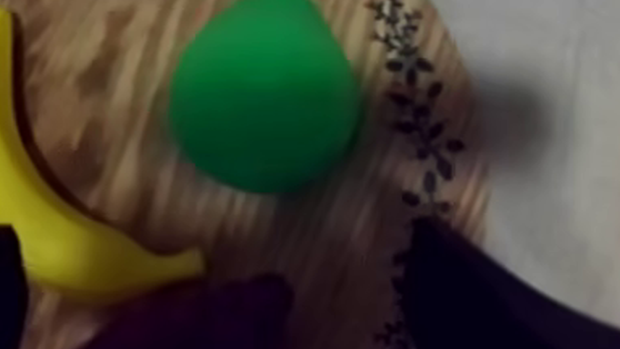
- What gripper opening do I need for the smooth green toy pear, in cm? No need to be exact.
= 6
